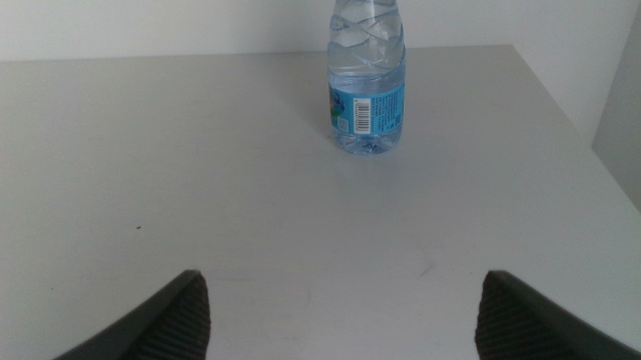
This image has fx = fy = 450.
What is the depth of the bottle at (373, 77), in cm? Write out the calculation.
Physical size ≈ 6.4 cm
Endpoints: (328, 77), (405, 77)
Size in the image = 405 − 328 = 77 px
Distance = focal length × physical size / size in the image = 450 × 6.4 / 77 = 37.4 cm
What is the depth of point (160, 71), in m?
0.598
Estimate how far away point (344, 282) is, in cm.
29.3
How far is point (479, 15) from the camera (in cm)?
58.4
